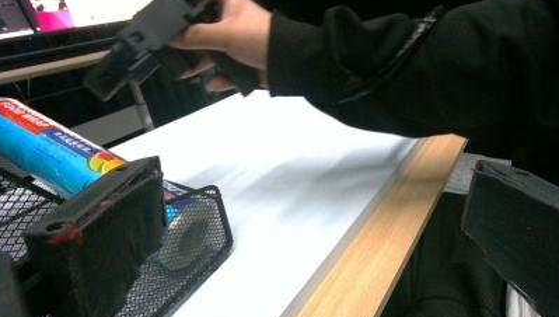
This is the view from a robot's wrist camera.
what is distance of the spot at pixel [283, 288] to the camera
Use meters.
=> 0.247 meters
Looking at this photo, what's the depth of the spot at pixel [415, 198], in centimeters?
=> 34.9 centimeters
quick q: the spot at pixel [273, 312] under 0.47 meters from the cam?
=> yes
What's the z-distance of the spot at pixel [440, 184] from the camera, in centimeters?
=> 36.6 centimeters
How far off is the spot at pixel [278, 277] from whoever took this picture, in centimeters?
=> 25.8 centimeters
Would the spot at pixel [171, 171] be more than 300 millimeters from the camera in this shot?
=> yes
